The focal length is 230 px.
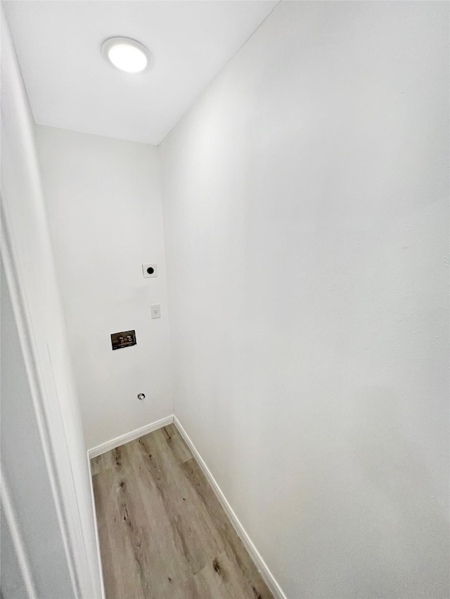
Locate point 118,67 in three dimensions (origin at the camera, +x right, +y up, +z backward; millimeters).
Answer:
(-442, 966, -975)

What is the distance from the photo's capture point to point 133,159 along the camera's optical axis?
66.0 inches

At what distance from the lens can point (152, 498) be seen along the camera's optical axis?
1.58m

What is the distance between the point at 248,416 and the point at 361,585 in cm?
62

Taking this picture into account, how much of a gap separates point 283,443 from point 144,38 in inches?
65.3

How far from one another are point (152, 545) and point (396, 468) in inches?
57.9

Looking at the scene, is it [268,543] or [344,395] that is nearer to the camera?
[344,395]

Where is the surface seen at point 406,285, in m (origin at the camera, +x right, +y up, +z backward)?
(0.43, 0.03, -0.55)

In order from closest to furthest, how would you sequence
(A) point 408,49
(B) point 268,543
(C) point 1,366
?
(C) point 1,366 → (A) point 408,49 → (B) point 268,543

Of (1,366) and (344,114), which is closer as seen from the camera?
(1,366)

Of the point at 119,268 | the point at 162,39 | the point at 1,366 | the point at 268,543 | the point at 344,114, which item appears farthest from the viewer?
the point at 119,268

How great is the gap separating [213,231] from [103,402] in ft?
5.30

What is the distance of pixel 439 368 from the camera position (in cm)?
51

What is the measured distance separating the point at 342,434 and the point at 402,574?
354mm

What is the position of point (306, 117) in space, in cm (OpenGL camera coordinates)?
(25, 55, -71)

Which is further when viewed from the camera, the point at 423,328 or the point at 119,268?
the point at 119,268

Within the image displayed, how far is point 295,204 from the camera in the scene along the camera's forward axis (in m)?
0.78

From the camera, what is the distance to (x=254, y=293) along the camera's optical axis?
1014mm

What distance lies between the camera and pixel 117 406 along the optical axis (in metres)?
1.94

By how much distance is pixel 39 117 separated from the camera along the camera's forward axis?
132cm

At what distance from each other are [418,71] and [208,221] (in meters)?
0.91

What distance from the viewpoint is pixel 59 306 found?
1.23 metres

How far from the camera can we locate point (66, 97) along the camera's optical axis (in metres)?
1.17
